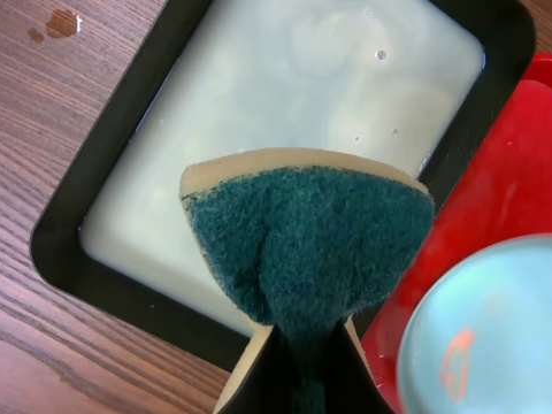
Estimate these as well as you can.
which one is more distant the pale turquoise round plate at column 541, row 335 or the spot at column 374, row 209
Answer: The pale turquoise round plate at column 541, row 335.
How far from the pale turquoise round plate at column 541, row 335 is the dark green scouring sponge at column 305, row 246?
Answer: 10.9 in.
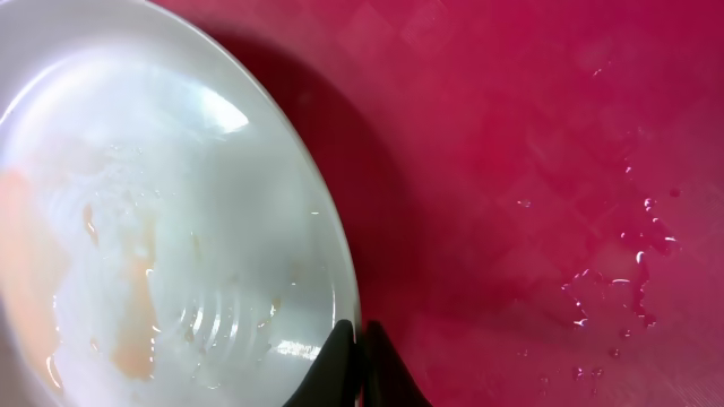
which one is more distant the spot at column 221, row 98 or the spot at column 696, row 80
Answer: The spot at column 221, row 98.
How far from the round white shallow plate at column 171, row 204 is the spot at column 537, row 270?
Answer: 4.5 in.
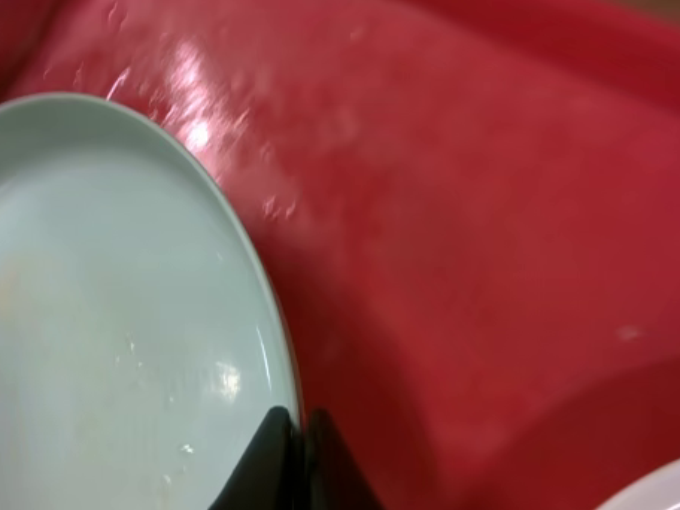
How far from the wet red plastic tray at column 497, row 209 is the spot at column 601, row 373?
Answer: 2.1 in.
